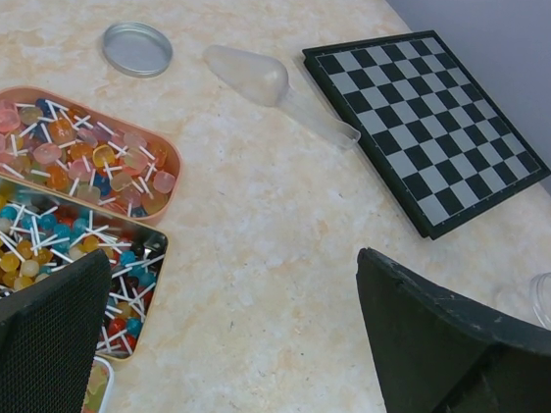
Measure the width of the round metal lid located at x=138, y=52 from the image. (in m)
Around 0.085 m, I'd say.

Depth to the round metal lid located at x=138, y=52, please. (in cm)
Approximately 52.9 cm.

